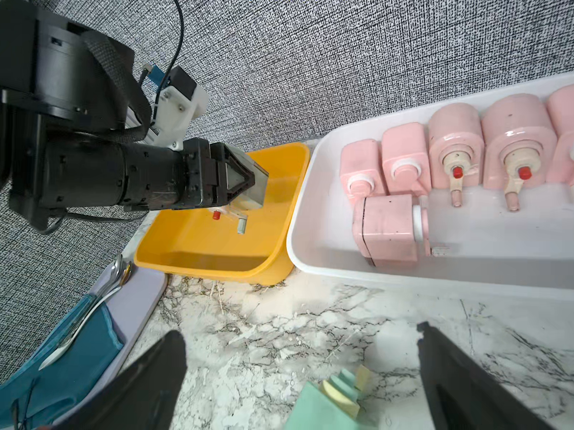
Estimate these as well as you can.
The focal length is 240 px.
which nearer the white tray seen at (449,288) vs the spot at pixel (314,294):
the white tray seen at (449,288)
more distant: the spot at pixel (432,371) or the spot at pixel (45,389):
the spot at pixel (45,389)
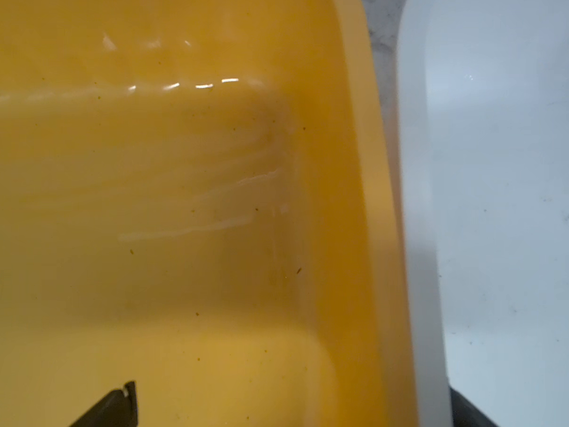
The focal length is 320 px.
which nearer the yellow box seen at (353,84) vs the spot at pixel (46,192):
the yellow box seen at (353,84)
